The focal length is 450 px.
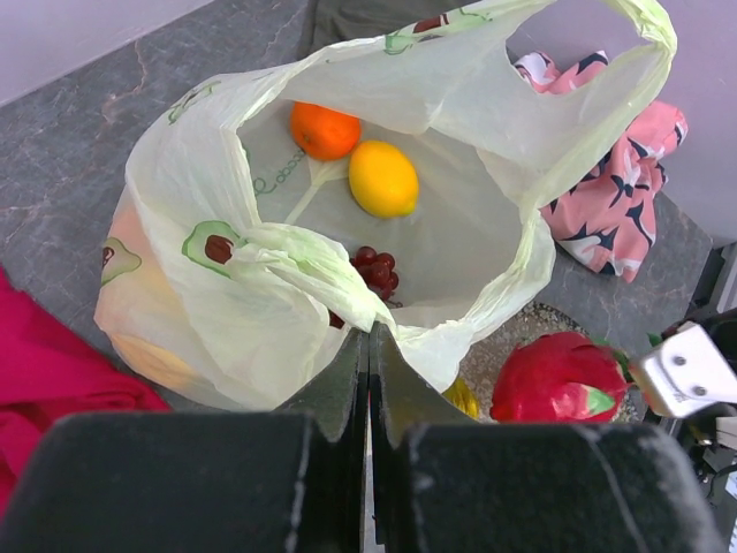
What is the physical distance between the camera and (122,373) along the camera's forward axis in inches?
13.50

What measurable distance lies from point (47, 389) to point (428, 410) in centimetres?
34.0

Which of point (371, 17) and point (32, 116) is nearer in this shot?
point (32, 116)

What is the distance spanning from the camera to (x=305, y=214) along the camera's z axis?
0.467 m

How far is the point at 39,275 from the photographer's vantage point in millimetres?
371

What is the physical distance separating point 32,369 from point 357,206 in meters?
0.317

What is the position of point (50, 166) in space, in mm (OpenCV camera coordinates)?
(-293, -100, 402)

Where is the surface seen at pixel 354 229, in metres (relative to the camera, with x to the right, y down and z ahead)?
(-0.022, -0.051, 0.480)

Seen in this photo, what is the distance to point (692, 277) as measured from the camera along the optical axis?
2.074ft

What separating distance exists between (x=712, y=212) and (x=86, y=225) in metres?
0.828

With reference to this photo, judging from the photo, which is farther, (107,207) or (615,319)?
(615,319)

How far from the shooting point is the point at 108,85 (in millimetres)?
445

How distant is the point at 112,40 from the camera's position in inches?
17.78

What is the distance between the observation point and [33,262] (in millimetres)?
373

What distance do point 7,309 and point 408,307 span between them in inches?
13.08

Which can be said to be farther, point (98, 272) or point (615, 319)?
point (615, 319)

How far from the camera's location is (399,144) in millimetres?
469
